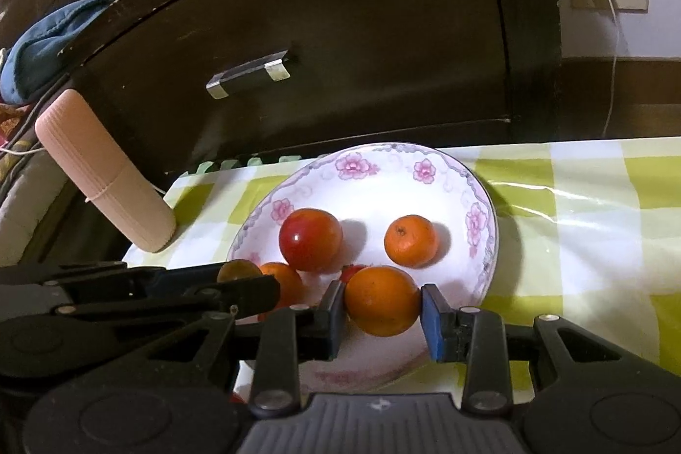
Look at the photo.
Query: Someone says the orange at (380, 296) is nearer to the camera than the red tomato at (309, 235). Are they right?
Result: yes
Query: If a cord tied at the lens exactly reached the red tomato at (309, 235), would it be too short for the orange at (380, 296)?
Result: no
